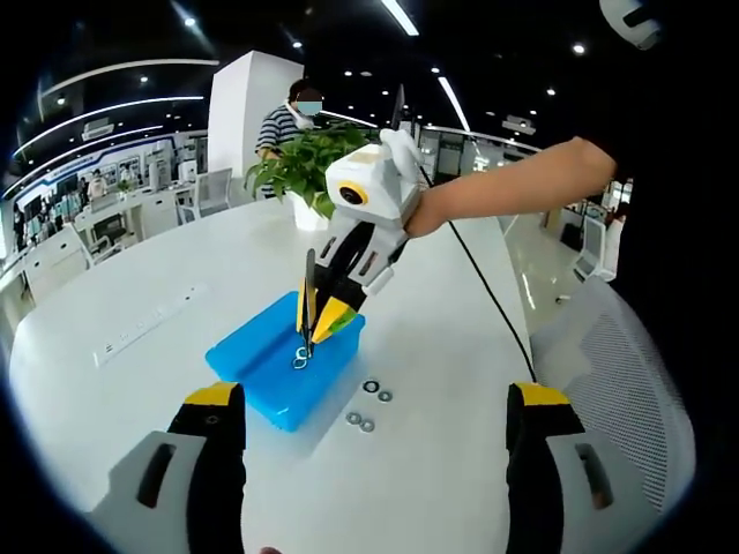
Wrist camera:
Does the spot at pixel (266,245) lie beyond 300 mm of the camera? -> Yes.
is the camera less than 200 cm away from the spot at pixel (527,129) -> No.
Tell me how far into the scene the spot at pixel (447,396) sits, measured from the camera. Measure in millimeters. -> 257
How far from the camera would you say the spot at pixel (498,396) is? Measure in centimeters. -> 25.2
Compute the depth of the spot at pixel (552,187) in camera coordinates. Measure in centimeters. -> 21.0
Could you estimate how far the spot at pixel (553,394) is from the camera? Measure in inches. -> 2.9
